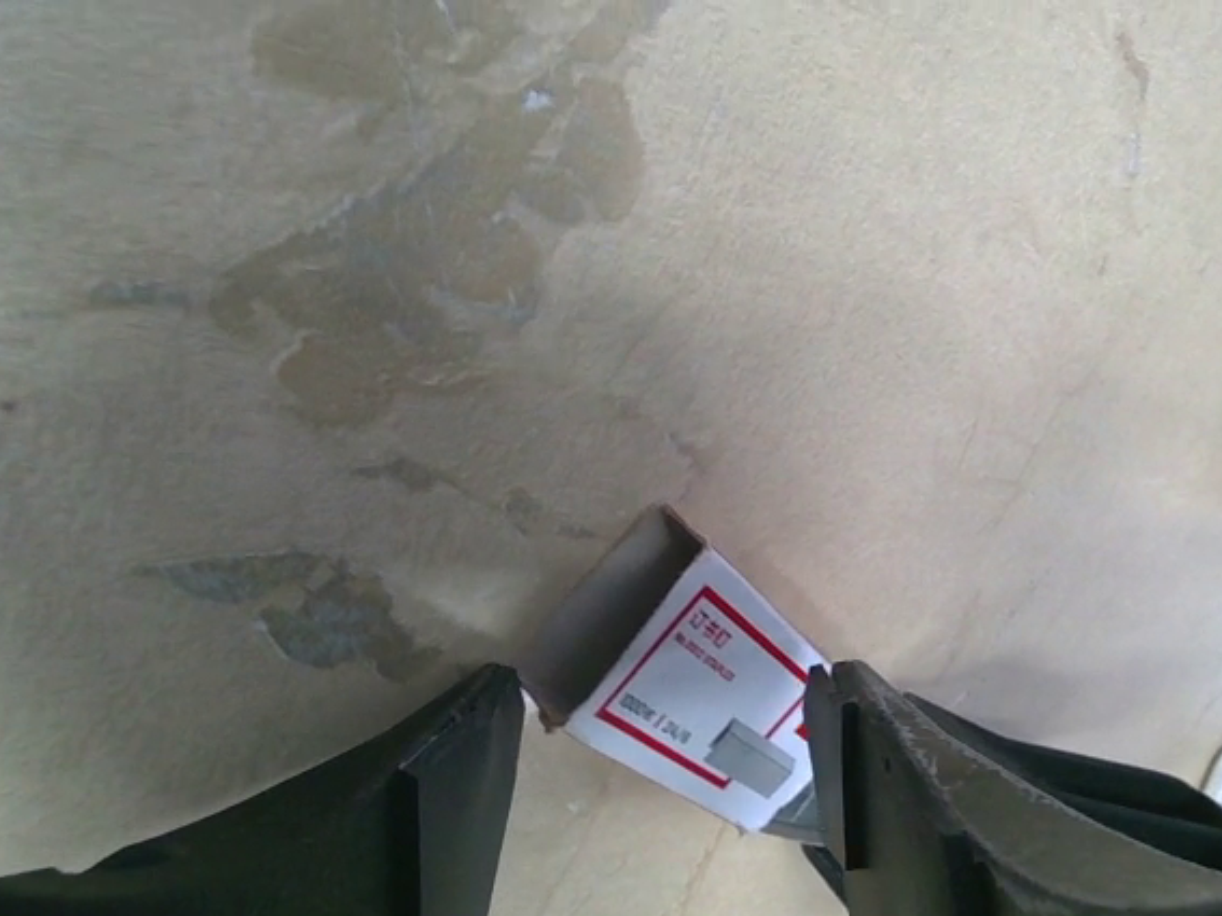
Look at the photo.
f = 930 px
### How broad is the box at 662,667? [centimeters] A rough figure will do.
4 centimeters.

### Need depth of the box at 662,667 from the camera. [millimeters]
164 millimeters.

